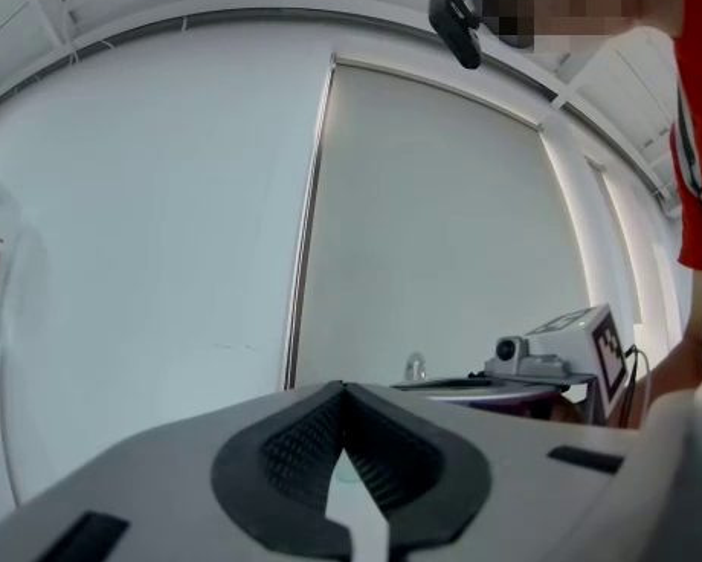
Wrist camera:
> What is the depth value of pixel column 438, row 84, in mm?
1131 millimetres
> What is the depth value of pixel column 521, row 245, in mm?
950 millimetres
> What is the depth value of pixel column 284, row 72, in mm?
746 millimetres
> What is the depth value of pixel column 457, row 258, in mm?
848 millimetres
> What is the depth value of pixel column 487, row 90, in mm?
1137 millimetres
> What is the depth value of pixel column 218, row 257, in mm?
514 millimetres
